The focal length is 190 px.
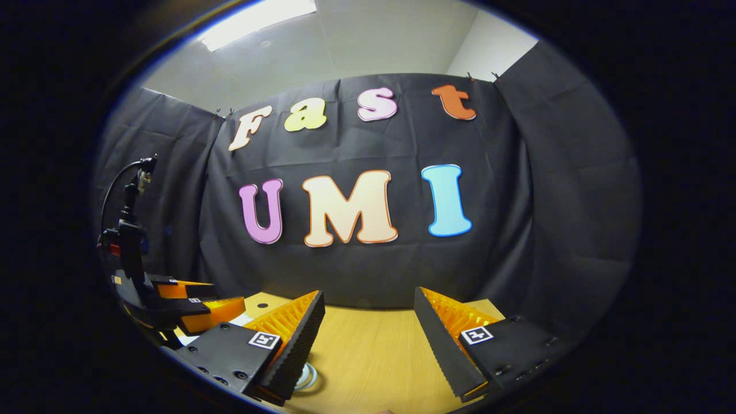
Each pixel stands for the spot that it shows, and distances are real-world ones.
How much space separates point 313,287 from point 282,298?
0.214 metres

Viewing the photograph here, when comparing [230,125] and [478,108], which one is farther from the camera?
[230,125]

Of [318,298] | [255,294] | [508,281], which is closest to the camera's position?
[318,298]

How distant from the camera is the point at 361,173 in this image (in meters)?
0.751

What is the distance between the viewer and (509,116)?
61.0 centimetres

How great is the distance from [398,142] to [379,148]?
88 millimetres

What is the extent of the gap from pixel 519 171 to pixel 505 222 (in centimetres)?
28.5

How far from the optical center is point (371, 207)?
2.389 ft

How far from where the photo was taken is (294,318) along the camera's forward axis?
0.092 m

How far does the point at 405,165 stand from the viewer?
732mm

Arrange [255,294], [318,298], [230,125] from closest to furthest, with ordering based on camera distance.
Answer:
[318,298], [255,294], [230,125]

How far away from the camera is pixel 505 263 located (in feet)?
2.104

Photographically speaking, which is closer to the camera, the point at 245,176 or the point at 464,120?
the point at 464,120

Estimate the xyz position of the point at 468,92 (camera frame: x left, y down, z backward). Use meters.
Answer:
(-0.544, -0.735, -0.685)

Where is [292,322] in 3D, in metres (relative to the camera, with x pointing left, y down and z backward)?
(0.046, 0.077, -0.087)

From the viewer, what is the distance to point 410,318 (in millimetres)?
595

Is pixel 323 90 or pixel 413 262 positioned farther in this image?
pixel 323 90

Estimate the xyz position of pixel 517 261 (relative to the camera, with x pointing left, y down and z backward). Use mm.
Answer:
(-701, 264, -622)

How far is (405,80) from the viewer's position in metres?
0.764

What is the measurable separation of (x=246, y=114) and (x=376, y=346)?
1560 millimetres

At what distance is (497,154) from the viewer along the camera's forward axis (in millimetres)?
640

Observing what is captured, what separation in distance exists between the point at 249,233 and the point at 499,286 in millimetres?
1230

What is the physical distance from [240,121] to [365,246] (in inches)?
47.50
